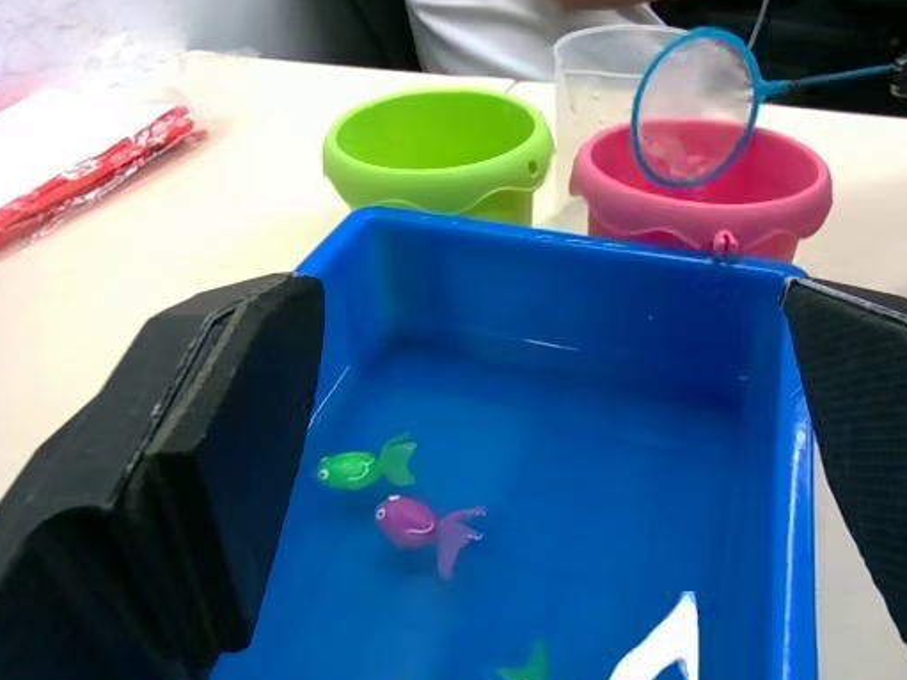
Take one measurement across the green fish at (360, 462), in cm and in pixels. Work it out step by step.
Actual span ~ 3.3 cm
Edges: (321, 466), (409, 459)
Apparent span = sqrt((409 - 321)**2 + (466 - 459)**2) = 88 px
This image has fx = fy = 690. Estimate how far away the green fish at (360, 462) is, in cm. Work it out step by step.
Distance = focal length * actual span / apparent span = 690 * 3.3 / 88 = 25.9 cm
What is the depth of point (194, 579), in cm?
6.2
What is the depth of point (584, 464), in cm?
26.2
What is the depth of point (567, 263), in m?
0.279
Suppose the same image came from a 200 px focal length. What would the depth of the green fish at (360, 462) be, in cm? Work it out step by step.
Distance = focal length * actual span / apparent span = 200 * 3.3 / 88 = 7.5 cm
